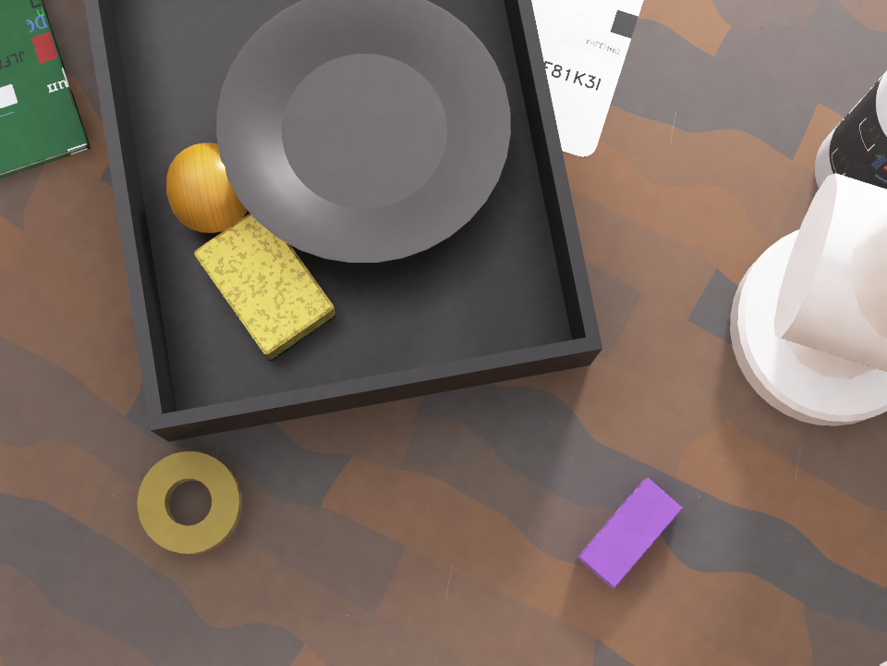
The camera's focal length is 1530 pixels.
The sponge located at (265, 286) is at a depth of 41.3 inches.
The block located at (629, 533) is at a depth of 41.0 inches.
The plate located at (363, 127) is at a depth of 41.7 inches.
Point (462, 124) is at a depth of 41.6 inches.
